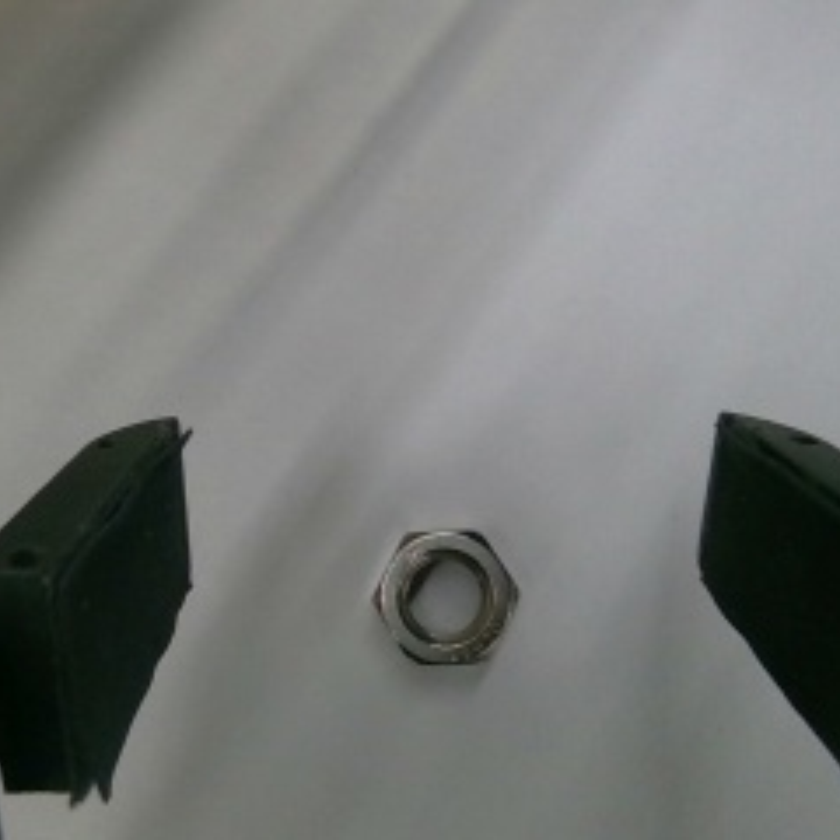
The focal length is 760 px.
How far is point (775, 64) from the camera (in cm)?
14.9
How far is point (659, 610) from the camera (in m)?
0.129
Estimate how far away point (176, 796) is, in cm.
12.6
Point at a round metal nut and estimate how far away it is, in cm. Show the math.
Pixel: (442, 547)
Endpoints: (376, 598), (516, 598)
Size in the image = 516 − 376 = 140 px
Real size ≈ 2.2 cm
Depth = focal length × real size / size in the image = 760 × 2.2 / 140 = 11.9 cm
